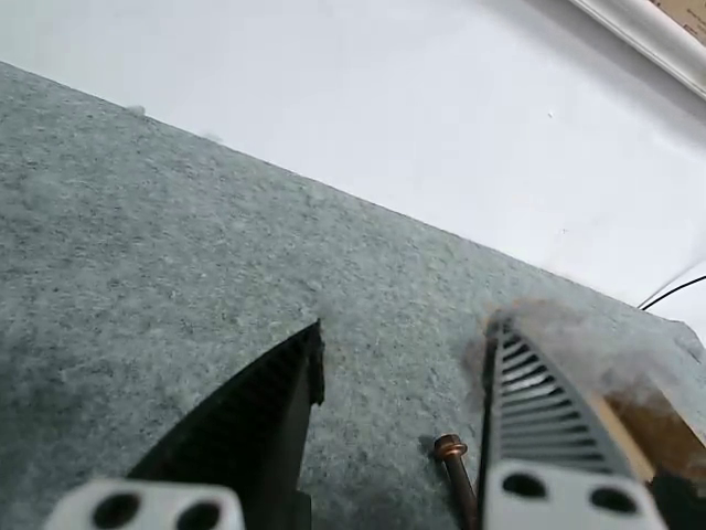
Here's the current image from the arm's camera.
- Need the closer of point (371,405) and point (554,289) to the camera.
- Point (371,405).
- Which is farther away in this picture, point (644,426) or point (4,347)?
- Point (644,426).
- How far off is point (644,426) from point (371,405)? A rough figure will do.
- 25 cm.
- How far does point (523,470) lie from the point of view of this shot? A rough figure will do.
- 8 cm.
